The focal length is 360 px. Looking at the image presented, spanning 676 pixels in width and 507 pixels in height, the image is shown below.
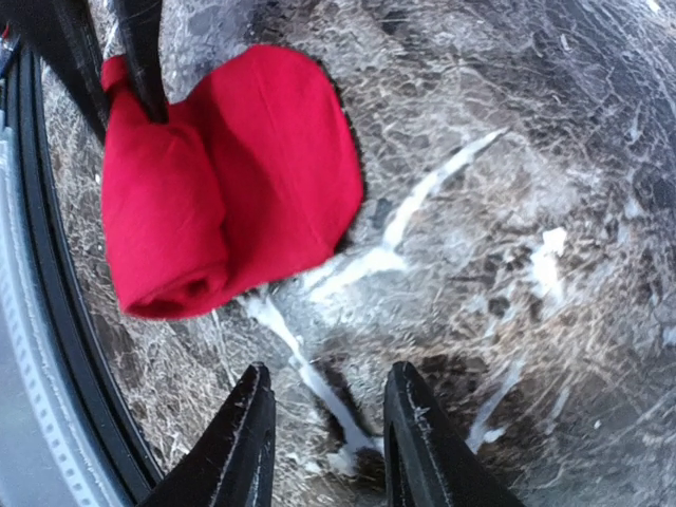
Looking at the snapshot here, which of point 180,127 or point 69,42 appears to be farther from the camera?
point 180,127

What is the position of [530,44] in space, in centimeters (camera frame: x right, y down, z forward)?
(5.8, -5.9, 8.0)

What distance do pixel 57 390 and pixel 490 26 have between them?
0.27 metres

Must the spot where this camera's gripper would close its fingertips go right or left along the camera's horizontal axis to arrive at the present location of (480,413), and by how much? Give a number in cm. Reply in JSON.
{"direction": "right", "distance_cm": 4.0}

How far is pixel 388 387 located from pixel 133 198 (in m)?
0.08

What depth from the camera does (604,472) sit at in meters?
0.07

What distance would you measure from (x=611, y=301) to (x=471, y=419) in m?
0.05

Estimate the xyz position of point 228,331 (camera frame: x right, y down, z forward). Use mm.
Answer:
(-33, 26, 116)

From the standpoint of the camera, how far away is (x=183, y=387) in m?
0.12

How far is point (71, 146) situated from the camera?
16.3cm

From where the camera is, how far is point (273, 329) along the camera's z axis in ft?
0.36

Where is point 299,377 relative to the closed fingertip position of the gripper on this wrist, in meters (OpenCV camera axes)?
(-0.010, 0.008, 0.025)

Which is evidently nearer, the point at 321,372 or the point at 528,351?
the point at 528,351

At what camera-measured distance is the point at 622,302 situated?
71mm

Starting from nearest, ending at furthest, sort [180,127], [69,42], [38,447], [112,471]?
[69,42] < [180,127] < [112,471] < [38,447]

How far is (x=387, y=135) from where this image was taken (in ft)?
0.32

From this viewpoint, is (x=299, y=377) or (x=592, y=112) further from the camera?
(x=299, y=377)

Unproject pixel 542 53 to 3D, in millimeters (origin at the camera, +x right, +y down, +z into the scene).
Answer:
(60, -56, 79)

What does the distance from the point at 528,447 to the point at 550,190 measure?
6.9cm

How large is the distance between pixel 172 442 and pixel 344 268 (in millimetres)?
106

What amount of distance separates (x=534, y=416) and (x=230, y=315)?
97 mm

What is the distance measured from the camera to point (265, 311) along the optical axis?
11.0cm

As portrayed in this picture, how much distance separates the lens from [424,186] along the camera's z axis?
0.09m

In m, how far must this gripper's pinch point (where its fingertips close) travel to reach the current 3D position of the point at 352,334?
0.02

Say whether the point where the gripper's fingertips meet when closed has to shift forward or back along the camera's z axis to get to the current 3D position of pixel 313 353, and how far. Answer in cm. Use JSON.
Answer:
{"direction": "forward", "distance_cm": 2.4}

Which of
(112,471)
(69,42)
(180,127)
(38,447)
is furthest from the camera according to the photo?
(38,447)

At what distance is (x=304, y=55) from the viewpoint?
0.10m
